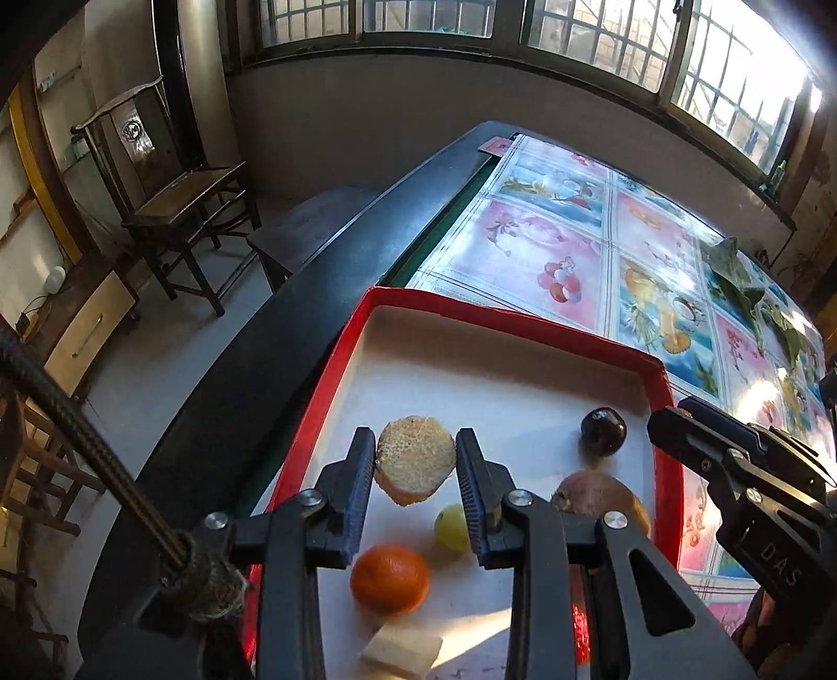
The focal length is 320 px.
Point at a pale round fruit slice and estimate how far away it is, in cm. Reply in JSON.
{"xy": [416, 461], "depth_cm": 10.7}
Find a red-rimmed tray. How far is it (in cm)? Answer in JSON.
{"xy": [502, 319], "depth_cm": 17.8}
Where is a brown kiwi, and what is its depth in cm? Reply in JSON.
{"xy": [591, 492], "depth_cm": 11.1}
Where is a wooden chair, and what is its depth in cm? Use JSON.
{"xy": [178, 210], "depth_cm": 76.7}
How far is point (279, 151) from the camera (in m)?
1.269
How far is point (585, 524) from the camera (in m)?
0.068
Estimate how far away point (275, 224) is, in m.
0.708
